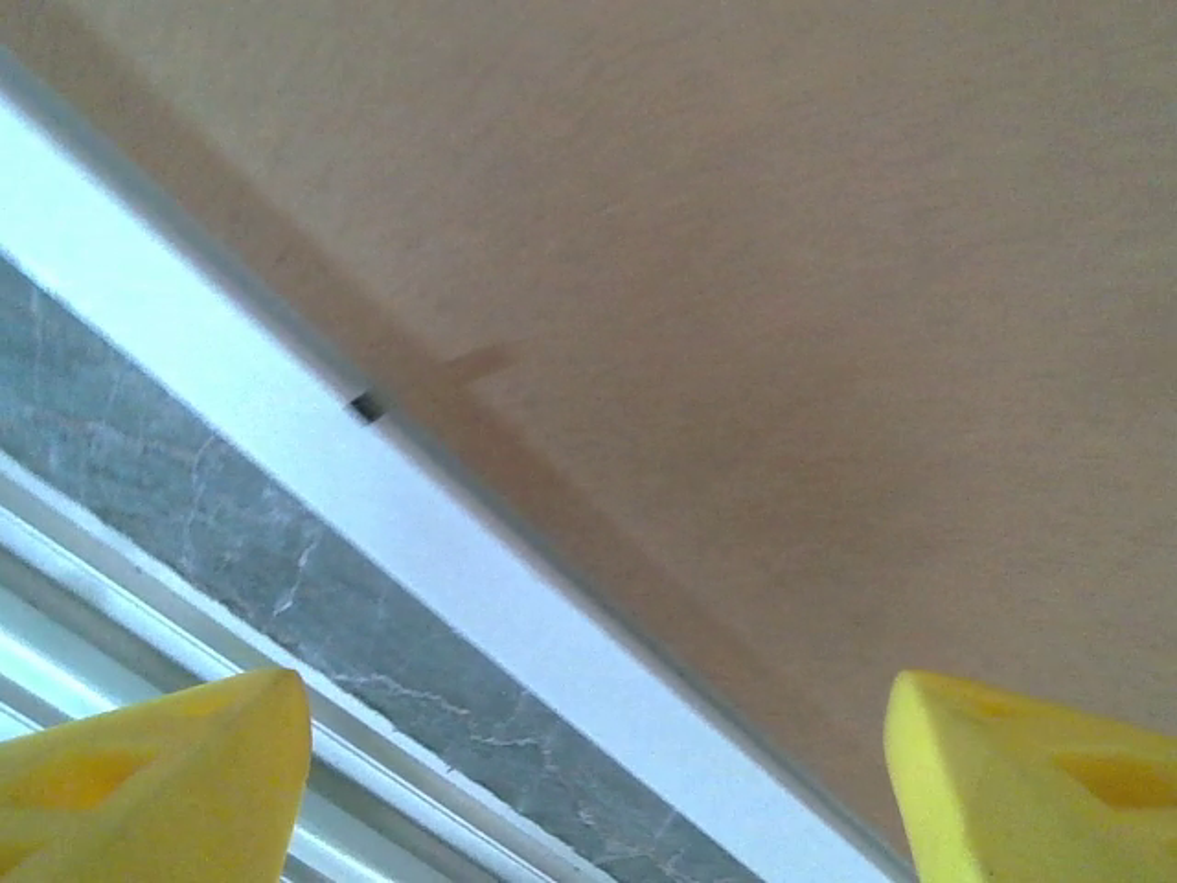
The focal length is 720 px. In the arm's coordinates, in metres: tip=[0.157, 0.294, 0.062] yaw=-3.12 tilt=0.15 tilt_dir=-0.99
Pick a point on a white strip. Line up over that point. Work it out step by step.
White strip: pixel (83, 247)
Going straight down, the gripper lands at: (613, 572)
Error right in the image ≈ -0.079 m
Error up in the image ≈ 0.056 m
Image right, in the arm's axes = (cos(yaw), sin(yaw)) = (cos(-3.12), sin(-3.12)) = (-1.000, -0.022)
Image up, in the arm's axes = (-sin(yaw), cos(yaw)) = (0.022, -1.000)
Move = error right · image right + error up · image up = -0.079 · (-1.000, -0.022) + 0.056 · (0.022, -1.000) = (0.080, -0.054) m
New position = tip + move = (0.157, 0.294) + (0.080, -0.054) = (0.237, 0.240) m
Distance to move = √(0.080² + (-0.054)²) = 0.097 m
Lined up before moving (within 0.02 m)? 0.097 ≥ 0.02, so no
